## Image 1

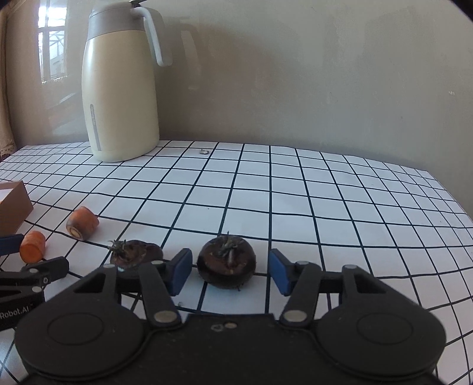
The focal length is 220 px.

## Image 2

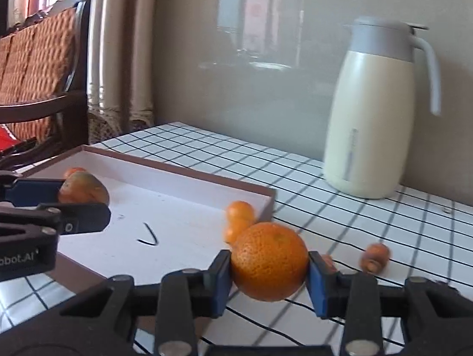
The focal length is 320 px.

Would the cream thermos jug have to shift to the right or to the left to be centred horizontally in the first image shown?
right

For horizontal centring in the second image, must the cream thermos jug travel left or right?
left

